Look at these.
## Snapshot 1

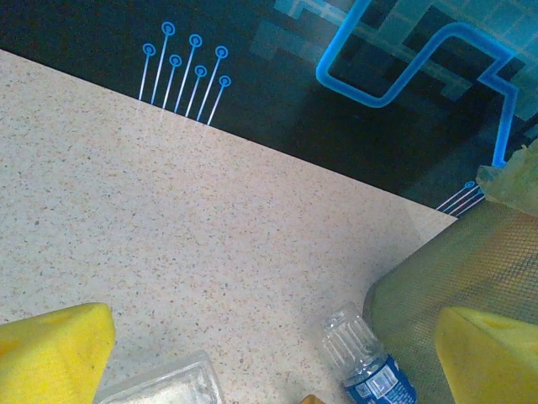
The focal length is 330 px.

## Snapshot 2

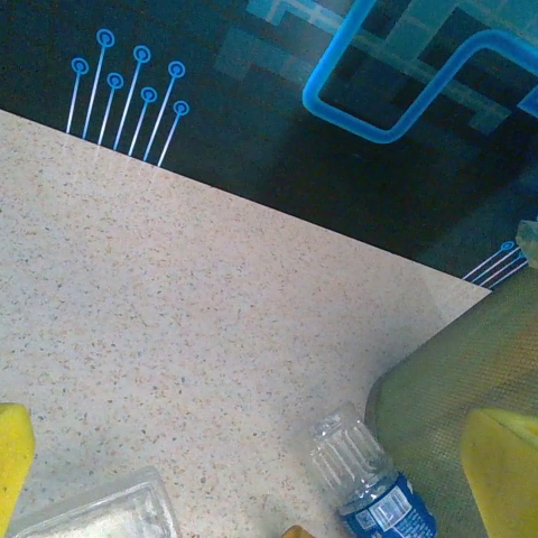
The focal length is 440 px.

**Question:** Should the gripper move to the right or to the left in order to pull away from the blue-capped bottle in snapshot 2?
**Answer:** left

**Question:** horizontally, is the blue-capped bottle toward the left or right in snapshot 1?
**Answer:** right

